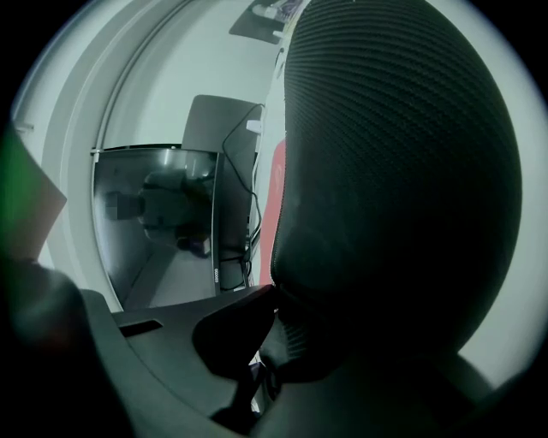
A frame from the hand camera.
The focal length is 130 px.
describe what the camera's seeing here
A sideways fisheye view with a big black ribbed, textured object filling the right side, dark gripper parts at the bottom, and a dark screen against a pale wall on the left.

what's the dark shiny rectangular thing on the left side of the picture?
a monitor, showing reflections

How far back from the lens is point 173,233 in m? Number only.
0.262

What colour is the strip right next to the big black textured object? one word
Pink

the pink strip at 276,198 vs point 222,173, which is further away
point 222,173

